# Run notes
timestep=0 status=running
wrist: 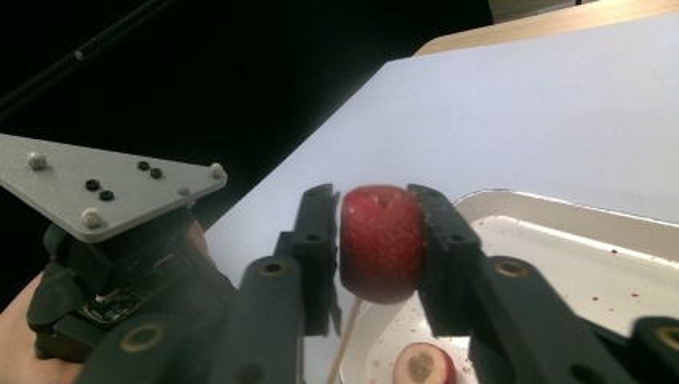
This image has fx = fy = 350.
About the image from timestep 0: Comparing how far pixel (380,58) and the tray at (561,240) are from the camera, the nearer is the tray at (561,240).
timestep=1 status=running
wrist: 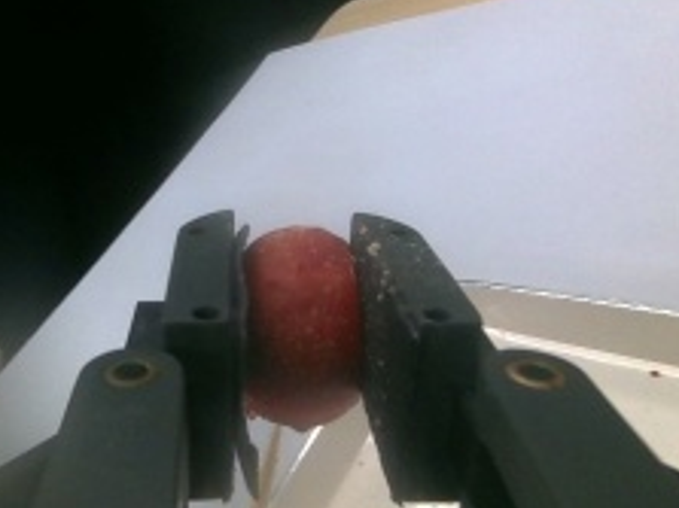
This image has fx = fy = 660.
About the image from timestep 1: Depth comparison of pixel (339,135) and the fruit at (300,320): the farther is pixel (339,135).
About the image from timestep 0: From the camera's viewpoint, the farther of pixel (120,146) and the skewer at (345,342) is pixel (120,146).
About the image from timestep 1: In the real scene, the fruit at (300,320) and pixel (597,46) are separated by 0.294 metres, point to point.
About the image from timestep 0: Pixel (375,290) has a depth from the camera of 0.084 metres.
